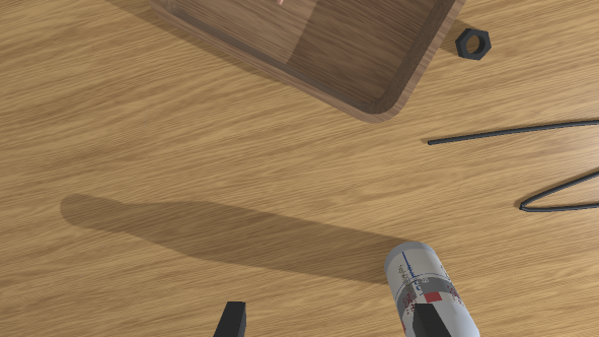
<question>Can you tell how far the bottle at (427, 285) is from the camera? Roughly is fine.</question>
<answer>15 inches</answer>
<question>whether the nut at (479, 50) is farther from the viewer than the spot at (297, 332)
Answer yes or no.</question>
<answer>no</answer>
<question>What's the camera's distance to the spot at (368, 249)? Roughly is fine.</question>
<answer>18 inches</answer>
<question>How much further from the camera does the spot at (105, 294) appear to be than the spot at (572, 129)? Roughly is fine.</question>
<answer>3 inches</answer>
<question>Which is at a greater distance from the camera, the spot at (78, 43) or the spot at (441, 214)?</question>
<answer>the spot at (441, 214)</answer>
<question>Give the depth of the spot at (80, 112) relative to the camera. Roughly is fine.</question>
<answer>16 inches</answer>
